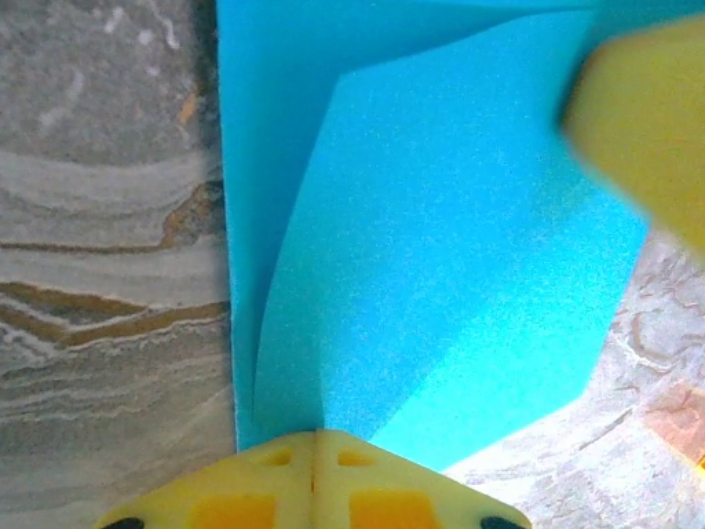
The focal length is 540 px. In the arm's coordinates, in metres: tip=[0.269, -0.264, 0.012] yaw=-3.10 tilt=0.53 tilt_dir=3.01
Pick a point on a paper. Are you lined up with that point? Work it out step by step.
Paper: at (431, 245)
Going straight down, the gripper lands at: (305, 459)
Offset right in the image ≈ 0.022 m
Offset up in the image ≈ 0.036 m
Image right, in the arm's axes = (cos(yaw), sin(yaw)) = (cos(-3.10), sin(-3.10)) = (-0.999, -0.042)
Image up, in the arm's axes = (-sin(yaw), cos(yaw)) = (0.042, -0.999)
Move = offset right × image right + offset up × image up = 0.022 × (-0.999, -0.042) + 0.036 × (0.042, -0.999) = (-0.020, -0.037) m
New position = tip + move = (0.269, -0.264) + (-0.020, -0.037) = (0.249, -0.301) m
Length of the move = √((-0.020)² + (-0.037)²) = 0.042 m
Lined up (within 0.02 m)? 0.042 ≥ 0.02, so no
